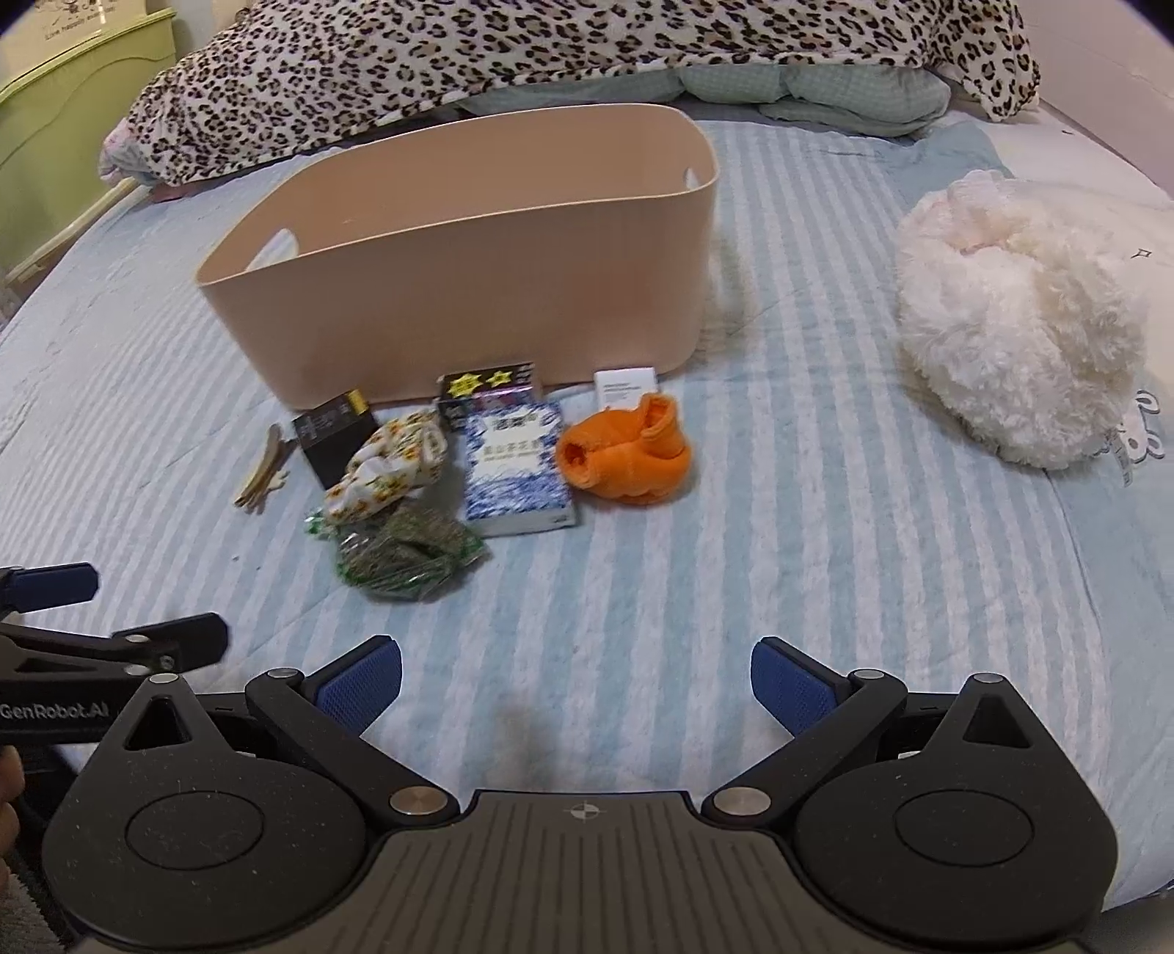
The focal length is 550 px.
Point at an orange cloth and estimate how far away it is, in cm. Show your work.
Pixel: (624, 458)
Endpoints: (566, 479), (685, 436)
Apparent size = √((685 − 566)² + (479 − 436)²) = 127 px
Actual size ≈ 5.6 cm
Distance = focal length × actual size ÷ apparent size = 550 × 5.6 ÷ 127 = 24.3 cm
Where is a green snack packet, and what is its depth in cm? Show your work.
Pixel: (408, 553)
Endpoints: (392, 507), (407, 600)
Apparent size = √((407 − 392)² + (600 − 507)²) = 94 px
Actual size ≈ 4.0 cm
Distance = focal length × actual size ÷ apparent size = 550 × 4.0 ÷ 94 = 23.4 cm
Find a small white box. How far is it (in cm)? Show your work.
Pixel: (624, 386)
Endpoints: (595, 392), (657, 386)
Apparent size = √((657 − 595)² + (392 − 386)²) = 62 px
Actual size ≈ 3.2 cm
Distance = focal length × actual size ÷ apparent size = 550 × 3.2 ÷ 62 = 28.4 cm
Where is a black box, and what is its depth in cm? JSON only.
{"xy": [332, 434], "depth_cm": 25.6}
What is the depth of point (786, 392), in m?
0.281
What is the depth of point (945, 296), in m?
0.215
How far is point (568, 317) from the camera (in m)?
0.251
